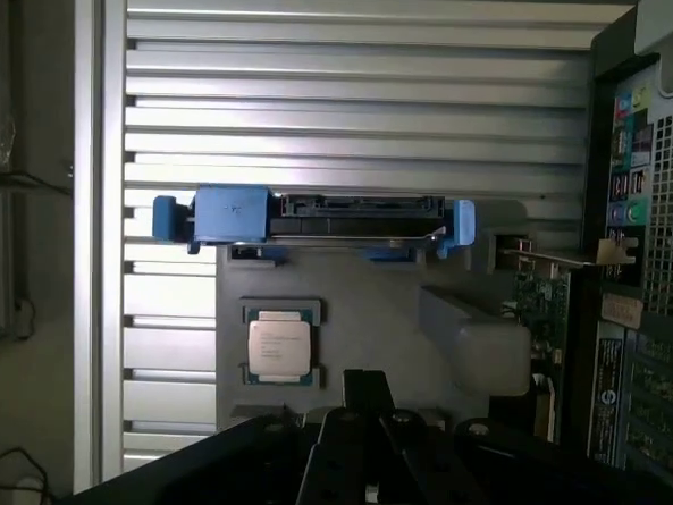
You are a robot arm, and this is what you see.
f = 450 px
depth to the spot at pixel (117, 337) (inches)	13
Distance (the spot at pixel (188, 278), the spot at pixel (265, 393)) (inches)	4
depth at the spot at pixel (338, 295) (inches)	12
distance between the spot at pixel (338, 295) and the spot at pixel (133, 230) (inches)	6
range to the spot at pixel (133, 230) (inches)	13
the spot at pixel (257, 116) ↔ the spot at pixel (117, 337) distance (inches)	8
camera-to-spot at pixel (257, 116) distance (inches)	13
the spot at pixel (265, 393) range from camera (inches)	12
